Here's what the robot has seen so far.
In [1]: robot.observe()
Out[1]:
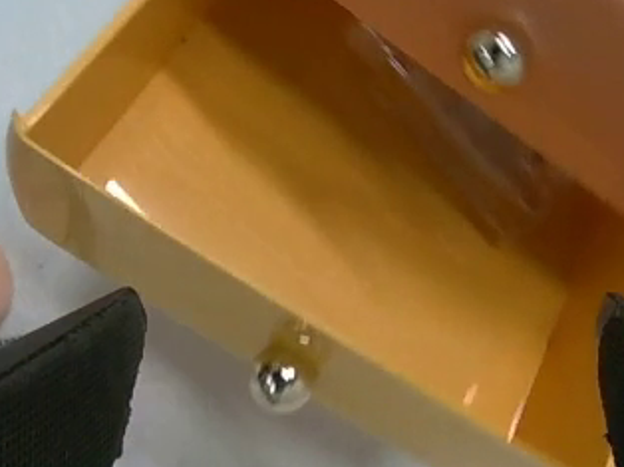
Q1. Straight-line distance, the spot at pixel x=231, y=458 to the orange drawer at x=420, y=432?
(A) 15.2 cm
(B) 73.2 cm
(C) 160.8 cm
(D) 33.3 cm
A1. A

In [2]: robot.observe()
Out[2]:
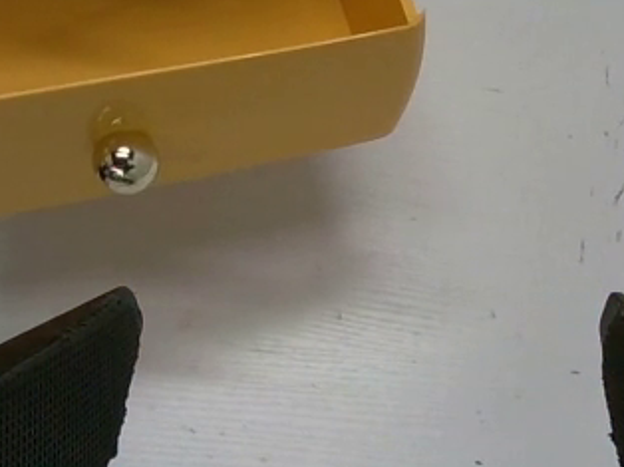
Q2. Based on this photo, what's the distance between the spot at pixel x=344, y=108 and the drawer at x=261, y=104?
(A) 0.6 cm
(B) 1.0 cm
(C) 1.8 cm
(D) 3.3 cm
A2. D

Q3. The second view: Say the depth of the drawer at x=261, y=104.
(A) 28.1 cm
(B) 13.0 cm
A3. A

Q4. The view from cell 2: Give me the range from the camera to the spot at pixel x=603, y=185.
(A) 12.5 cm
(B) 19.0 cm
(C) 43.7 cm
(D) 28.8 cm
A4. C

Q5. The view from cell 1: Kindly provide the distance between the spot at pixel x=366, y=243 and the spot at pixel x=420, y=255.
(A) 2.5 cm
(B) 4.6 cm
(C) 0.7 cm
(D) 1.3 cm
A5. A

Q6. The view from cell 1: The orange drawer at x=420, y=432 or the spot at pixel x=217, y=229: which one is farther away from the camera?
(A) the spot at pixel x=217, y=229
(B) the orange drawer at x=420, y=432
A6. A

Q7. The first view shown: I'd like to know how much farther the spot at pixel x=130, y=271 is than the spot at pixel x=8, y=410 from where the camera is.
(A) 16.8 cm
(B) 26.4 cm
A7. A

